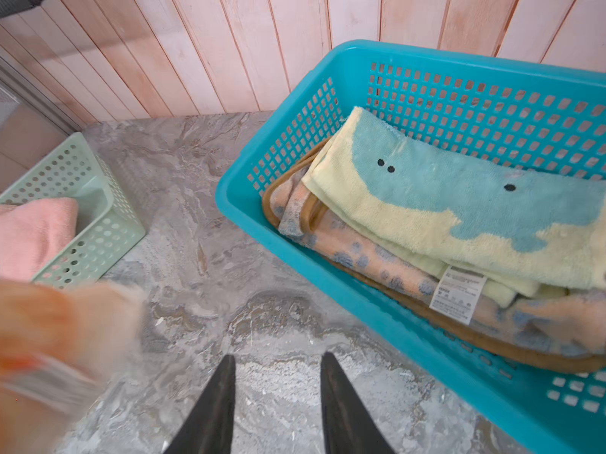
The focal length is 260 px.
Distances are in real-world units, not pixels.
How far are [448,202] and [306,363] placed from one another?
21.2 centimetres

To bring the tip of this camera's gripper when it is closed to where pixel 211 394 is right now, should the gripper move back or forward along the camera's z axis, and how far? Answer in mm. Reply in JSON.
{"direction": "back", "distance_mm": 23}

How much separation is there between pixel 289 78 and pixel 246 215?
283 mm

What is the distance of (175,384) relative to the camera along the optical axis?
288 mm

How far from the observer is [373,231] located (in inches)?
11.05

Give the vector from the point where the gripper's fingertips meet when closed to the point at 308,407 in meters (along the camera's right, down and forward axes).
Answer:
(0.015, 0.118, 0.161)

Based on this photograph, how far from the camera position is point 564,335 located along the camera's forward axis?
201mm

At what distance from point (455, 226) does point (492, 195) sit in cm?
4.7

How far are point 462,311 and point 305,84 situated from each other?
273 mm

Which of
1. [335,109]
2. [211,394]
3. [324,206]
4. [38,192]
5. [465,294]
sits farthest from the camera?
[38,192]

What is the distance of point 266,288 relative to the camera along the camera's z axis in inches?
12.50

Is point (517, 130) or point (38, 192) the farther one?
point (38, 192)

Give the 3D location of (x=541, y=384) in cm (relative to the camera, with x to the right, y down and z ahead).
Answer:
(18.5, 11.5, 22.2)

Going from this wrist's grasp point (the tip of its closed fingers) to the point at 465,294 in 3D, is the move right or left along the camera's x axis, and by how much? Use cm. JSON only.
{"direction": "right", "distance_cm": 14.5}

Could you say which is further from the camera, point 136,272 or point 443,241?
point 136,272

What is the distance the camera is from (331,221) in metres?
0.307

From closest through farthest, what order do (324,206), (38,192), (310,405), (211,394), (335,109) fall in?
(211,394) < (310,405) < (324,206) < (335,109) < (38,192)

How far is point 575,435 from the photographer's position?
0.185 meters

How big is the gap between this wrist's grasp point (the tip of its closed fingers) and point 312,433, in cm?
20.4

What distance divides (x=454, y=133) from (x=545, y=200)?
11.5 cm

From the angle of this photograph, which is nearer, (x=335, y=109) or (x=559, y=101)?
(x=559, y=101)

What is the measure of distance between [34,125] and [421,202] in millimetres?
862

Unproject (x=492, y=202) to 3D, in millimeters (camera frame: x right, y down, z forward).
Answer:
(172, -21, 253)

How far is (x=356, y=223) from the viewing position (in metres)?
0.293

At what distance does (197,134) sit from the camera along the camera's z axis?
1.578 feet

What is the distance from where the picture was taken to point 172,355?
0.996 ft

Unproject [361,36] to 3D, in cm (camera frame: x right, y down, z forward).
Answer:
(7.7, -24.1, 34.9)
